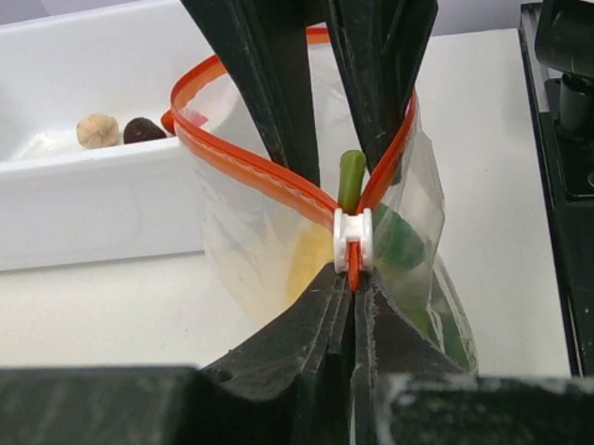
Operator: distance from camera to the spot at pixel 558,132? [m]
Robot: 0.498
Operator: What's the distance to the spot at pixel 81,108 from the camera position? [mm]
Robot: 750
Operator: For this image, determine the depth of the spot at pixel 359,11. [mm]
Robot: 147
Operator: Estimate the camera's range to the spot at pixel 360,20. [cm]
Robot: 14.7
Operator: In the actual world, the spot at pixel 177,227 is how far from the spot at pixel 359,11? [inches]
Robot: 14.7
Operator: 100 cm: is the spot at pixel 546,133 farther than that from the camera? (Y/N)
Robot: N.
